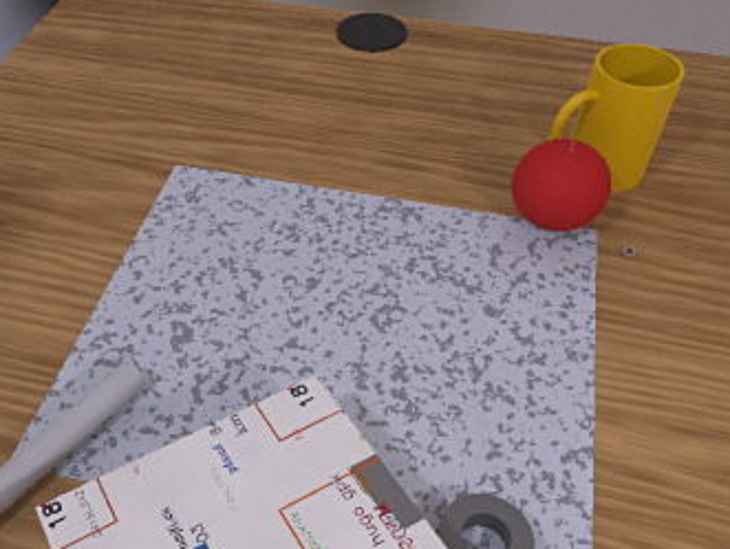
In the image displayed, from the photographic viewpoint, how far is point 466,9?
2359 mm

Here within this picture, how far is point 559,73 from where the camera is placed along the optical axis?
94.9 centimetres

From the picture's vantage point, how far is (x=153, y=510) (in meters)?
0.476

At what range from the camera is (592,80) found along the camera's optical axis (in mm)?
759

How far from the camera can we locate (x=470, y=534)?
0.544 m

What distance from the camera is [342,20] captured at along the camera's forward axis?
1.009m

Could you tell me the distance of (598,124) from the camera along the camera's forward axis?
76.5 cm

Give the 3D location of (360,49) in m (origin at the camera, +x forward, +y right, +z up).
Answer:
(0.967, -0.008, 0.268)

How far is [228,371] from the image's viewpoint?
62.4 cm

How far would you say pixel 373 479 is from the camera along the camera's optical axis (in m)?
0.504
